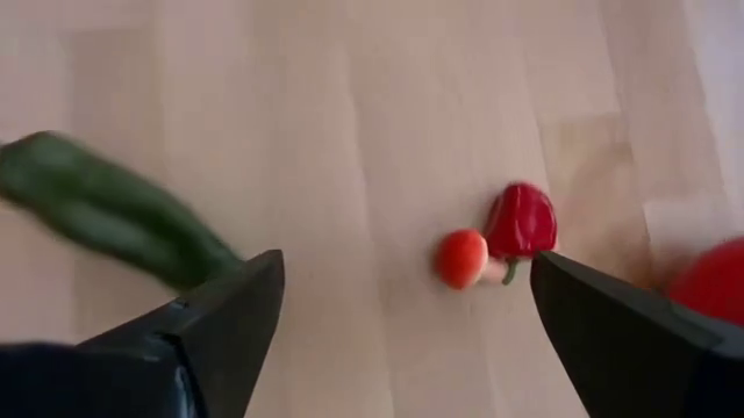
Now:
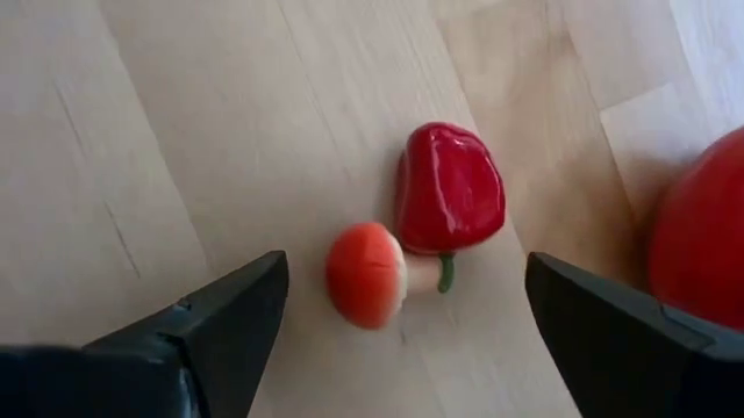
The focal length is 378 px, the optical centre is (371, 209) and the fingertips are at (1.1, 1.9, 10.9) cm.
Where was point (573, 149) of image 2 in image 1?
[617, 222]
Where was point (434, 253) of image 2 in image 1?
[505, 257]
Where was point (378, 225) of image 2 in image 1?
[475, 231]
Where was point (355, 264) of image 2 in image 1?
[458, 248]
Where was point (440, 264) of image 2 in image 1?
[507, 267]
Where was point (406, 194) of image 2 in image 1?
[495, 219]
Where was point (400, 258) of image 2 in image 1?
[485, 251]
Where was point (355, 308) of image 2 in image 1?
[450, 276]
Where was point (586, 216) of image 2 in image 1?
[617, 268]
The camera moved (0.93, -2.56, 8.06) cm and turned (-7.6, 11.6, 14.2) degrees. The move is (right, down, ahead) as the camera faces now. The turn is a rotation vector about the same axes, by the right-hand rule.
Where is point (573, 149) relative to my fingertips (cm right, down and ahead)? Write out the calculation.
In image 1: (617, 222)
Lens distortion: small
Corrected for the turn = (617, 222) rotated by (7.6, -11.6, -14.2) degrees = (513, 127)
Disparity in x = 513 - 573 = -60 px
Pixels from centre = 513 - 371 = 142 px
Depth = (focal length * move right - pixels from centre * move ahead) / disparity = (378 * 0.93 - 142 * 8.06) / (-60) = (351.54 - 1144.52) / (-60) = -792.98 / (-60) = 13.2 cm
Right of the camera = (x - centre x) * depth / focal length = (573 - 371) * 13.2 / 378 = 7.1 cm
Down from the camera = (y - centre y) * depth / focal length = (149 - 209) * 13.2 / 378 = -2.1 cm
From the fingertips = (right, down, depth) - fingertips = (7.1, -2.1, 13.2) - (1.1, 1.9, 10.9) = (6.0, -4.0, 2.3) cm
Between the fingers? no
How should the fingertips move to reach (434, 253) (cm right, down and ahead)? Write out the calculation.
In image 1: (505, 257)
Lens distortion: small
Corrected for the turn = (505, 257) rotated by (7.6, -11.6, -14.2) degrees = (425, 183)
Disparity in y = 183 - 253 = -70 px
Pixels from centre = 183 - 209 = -26 px
Depth = (focal length * move down - pixels from centre * move ahead) / disparity = (378 * (-2.56) - (-26) * 8.06) / (-70) = (-967.68 - (-209.56)) / (-70) = -758.12 / (-70) = 10.8 cm
Right of the camera = (x - centre x) * depth / focal length = (434 - 371) * 10.8 / 378 = 1.8 cm
Down from the camera = (y - centre y) * depth / focal length = (253 - 209) * 10.8 / 378 = 1.3 cm
From the fingertips = (right, down, depth) - fingertips = (1.8, 1.3, 10.8) - (1.1, 1.9, 10.9) = (0.7, -0.6, -0.1) cm
Between the fingers? yes
